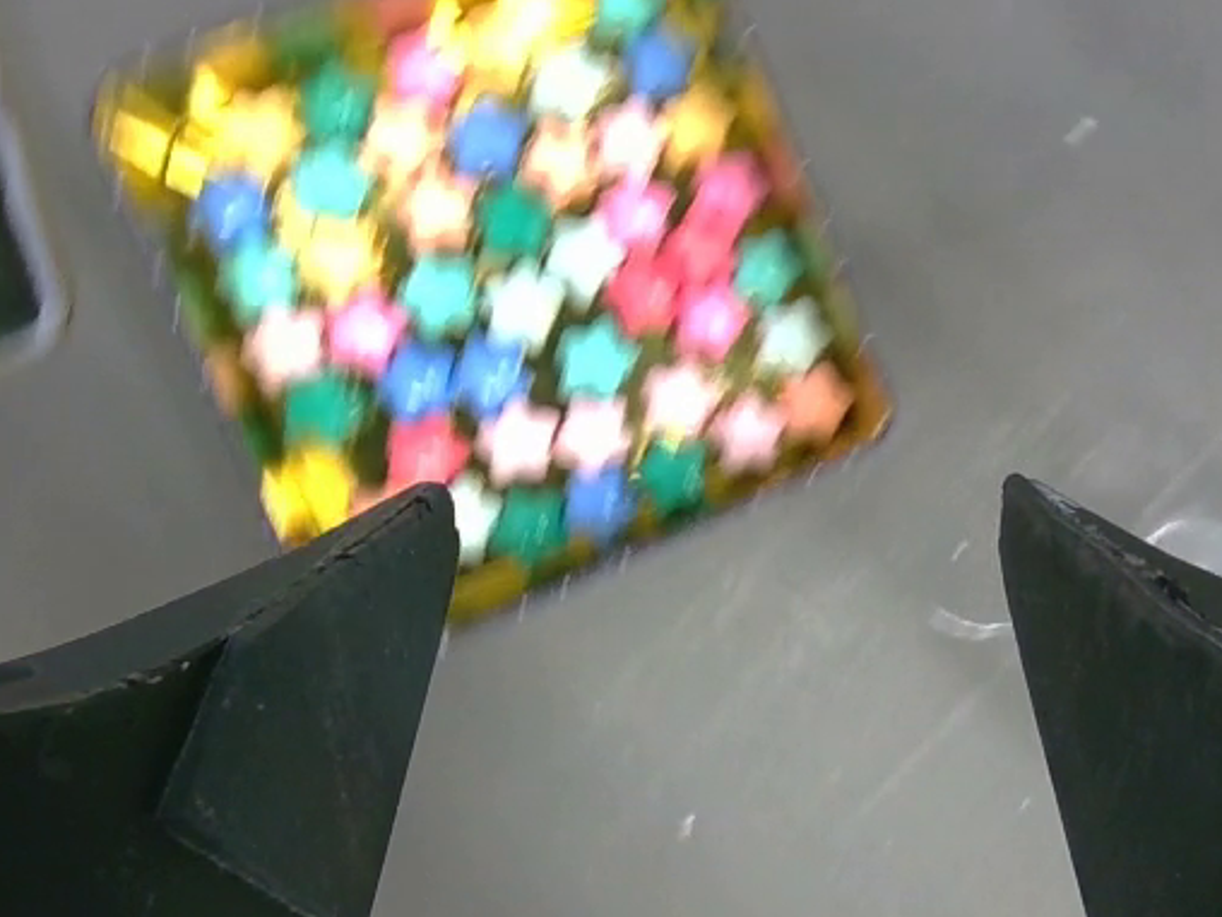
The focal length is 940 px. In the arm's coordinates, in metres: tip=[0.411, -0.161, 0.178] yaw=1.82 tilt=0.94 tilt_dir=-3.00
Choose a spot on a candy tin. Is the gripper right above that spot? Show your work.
Candy tin: pixel (477, 208)
Where the gripper would land: (665, 473)
Gap right in the picture ≈ -0.058 m
Gap up in the picture ≈ 0.081 m
Picture right, in the arm's axes = (cos(yaw), sin(yaw)) = (cos(1.82), sin(1.82)) = (-0.247, 0.969)
Picture up, in the arm's axes = (-sin(yaw), cos(yaw)) = (-0.969, -0.247)
Move = gap right × picture right + gap up × picture up = -0.058 × (-0.247, 0.969) + 0.081 × (-0.969, -0.247) = (-0.064, -0.076) m
New position = tip + move = (0.411, -0.161) + (-0.064, -0.076) = (0.347, -0.237) m
Distance to move = √((-0.064)² + (-0.076)²) = 0.099 m
Lined up (within 0.02 m)? 0.099 ≥ 0.02, so no
